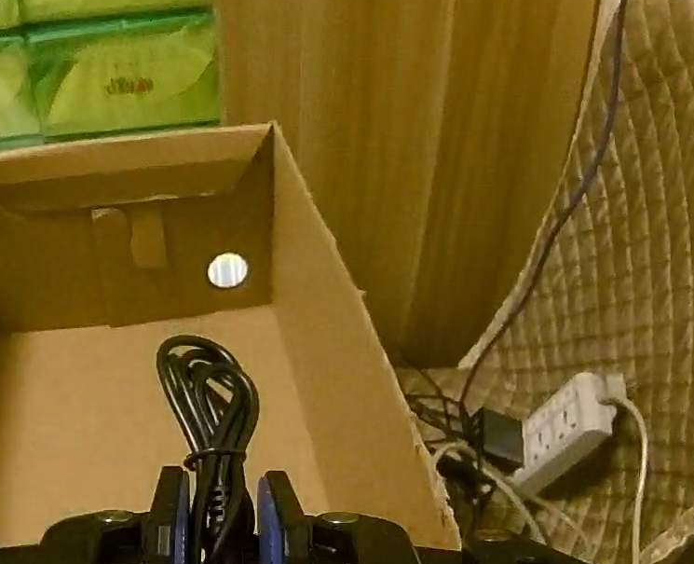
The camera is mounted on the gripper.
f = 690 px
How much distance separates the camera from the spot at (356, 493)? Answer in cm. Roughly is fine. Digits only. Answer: 28
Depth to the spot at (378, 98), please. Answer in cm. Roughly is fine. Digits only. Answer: 77
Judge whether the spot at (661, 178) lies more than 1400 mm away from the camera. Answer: Nope.
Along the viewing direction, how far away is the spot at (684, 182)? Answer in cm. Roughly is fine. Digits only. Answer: 60
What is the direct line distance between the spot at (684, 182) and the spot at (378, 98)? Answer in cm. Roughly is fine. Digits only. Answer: 35
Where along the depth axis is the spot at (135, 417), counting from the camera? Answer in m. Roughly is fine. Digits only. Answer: 0.37
